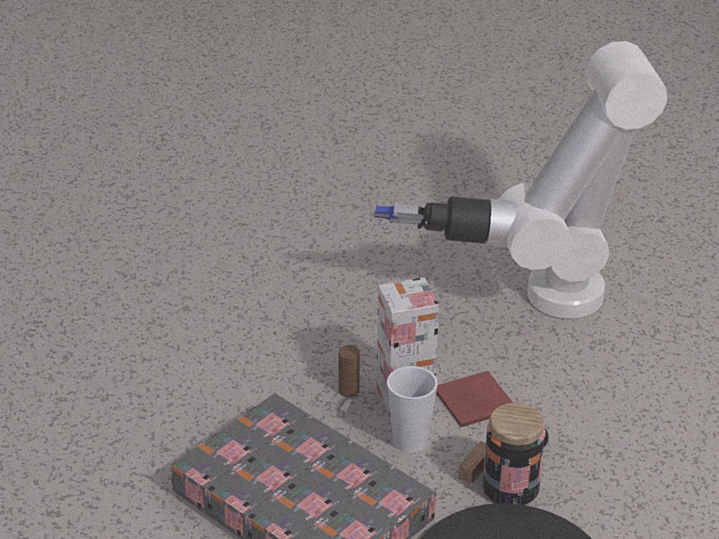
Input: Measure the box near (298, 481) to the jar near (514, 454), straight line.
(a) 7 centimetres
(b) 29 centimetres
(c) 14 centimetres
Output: (b) 29 centimetres
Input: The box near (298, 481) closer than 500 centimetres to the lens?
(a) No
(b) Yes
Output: (b) Yes
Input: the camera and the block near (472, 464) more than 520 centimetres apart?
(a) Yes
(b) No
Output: (b) No
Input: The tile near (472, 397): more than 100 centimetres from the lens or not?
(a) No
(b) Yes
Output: (b) Yes
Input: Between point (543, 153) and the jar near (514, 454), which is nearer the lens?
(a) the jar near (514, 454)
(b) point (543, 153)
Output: (a) the jar near (514, 454)
